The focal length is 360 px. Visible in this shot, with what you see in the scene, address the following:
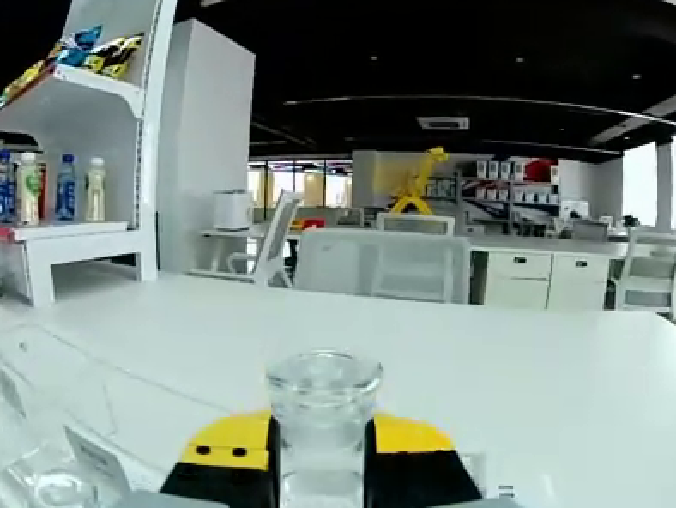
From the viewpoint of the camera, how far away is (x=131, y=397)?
181 millimetres

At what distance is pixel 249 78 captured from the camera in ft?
10.830

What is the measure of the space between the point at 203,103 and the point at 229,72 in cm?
53.3

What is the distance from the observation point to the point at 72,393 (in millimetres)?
177

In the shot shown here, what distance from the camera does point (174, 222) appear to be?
2.566 meters

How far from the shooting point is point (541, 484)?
9.00 inches

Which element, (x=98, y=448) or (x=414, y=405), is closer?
(x=98, y=448)

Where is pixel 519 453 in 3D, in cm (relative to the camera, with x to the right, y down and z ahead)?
(17.4, 19.2, 27.8)

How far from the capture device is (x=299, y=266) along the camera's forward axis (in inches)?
37.84

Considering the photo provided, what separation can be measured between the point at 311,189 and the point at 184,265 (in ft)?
9.734

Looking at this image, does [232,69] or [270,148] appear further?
[270,148]

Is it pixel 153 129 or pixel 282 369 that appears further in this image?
pixel 153 129

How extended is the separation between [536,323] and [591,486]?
0.494m

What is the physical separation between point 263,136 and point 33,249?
194.97 inches

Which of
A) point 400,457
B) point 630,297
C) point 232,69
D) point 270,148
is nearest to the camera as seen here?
point 400,457

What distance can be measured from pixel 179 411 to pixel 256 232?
2.491 meters

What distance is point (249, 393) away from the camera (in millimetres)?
401

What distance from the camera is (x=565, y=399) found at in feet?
1.196

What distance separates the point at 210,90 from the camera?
2760 millimetres

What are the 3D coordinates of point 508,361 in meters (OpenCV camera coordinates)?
(0.260, 0.165, 0.493)

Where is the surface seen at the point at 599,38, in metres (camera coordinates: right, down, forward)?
(2.508, -1.991, 2.298)

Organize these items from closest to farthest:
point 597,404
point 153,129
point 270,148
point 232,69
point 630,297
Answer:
point 597,404 < point 153,129 < point 630,297 < point 232,69 < point 270,148

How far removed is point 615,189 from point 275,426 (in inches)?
269.52
